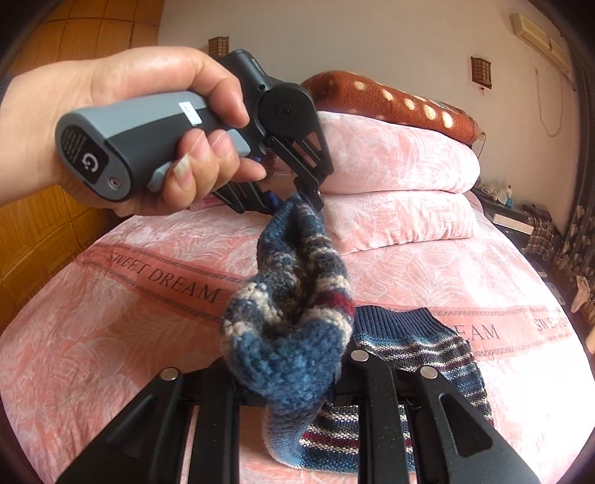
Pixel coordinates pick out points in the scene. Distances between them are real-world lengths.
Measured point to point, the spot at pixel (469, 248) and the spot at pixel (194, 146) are 32.0 inches apart.
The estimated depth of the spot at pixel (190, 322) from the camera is 14.5 inches.
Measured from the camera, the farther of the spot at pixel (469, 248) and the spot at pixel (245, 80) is the spot at pixel (469, 248).
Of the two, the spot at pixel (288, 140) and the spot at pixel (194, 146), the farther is the spot at pixel (288, 140).
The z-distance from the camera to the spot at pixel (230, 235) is 24.9 inches.
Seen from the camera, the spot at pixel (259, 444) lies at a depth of 8.2 inches.
